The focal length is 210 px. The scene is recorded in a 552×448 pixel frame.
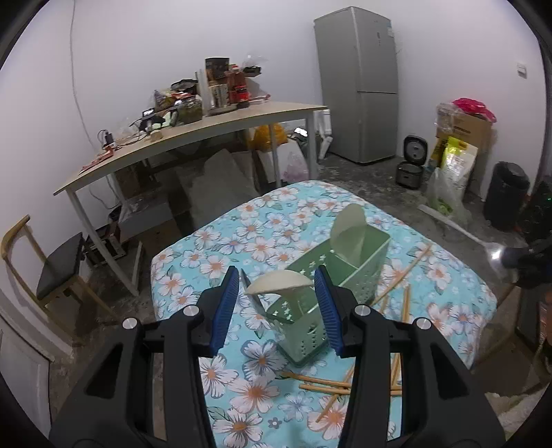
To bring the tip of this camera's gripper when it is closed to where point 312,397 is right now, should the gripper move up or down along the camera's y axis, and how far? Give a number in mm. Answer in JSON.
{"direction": "down", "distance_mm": 206}

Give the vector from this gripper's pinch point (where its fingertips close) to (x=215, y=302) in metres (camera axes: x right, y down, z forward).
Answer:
(-0.028, 0.002, -0.044)

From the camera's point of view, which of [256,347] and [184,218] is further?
[184,218]

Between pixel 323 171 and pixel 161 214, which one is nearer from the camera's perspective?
pixel 161 214

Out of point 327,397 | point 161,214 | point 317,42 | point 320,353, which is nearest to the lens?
point 327,397

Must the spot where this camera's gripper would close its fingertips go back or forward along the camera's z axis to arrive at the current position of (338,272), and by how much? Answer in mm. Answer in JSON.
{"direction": "forward", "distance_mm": 142}

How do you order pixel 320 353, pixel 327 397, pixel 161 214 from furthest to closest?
pixel 161 214 → pixel 320 353 → pixel 327 397

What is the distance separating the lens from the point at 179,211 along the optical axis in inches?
41.40

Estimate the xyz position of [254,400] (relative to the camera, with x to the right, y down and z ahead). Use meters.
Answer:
(-0.032, 0.248, 0.210)

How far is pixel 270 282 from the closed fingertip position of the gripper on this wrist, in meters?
0.014

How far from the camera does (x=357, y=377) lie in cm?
4.8

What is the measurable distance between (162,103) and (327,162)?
1678mm

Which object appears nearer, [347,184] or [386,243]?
[386,243]

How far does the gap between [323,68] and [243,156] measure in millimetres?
1477

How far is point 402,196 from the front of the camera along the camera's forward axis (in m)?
1.473

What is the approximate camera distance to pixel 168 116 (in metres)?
1.043

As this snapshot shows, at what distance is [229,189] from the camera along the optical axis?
1359 millimetres

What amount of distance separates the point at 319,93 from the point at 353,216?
233.7 cm

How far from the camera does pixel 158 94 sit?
122.6cm

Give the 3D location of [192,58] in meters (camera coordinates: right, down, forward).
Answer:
(-0.777, -1.469, 1.403)

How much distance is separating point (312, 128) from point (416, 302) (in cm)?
79.1

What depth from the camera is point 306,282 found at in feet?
0.459

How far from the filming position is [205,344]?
2.48 inches

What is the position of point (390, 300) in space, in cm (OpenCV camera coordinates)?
(19.8, 14.2, 31.6)

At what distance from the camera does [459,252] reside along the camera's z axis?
36.54 inches

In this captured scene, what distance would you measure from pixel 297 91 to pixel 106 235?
222.1 centimetres

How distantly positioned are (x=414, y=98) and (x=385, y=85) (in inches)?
14.79
